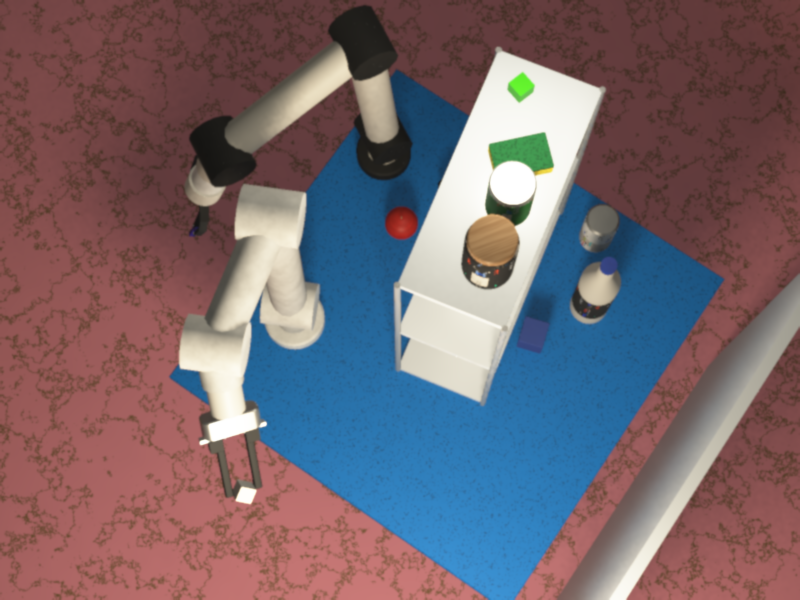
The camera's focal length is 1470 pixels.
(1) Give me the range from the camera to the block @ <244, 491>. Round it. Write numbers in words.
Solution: two hundred forty-nine centimetres
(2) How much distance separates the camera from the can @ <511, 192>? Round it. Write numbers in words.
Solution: two hundred twenty-one centimetres
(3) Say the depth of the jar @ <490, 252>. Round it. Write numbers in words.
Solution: two hundred sixteen centimetres
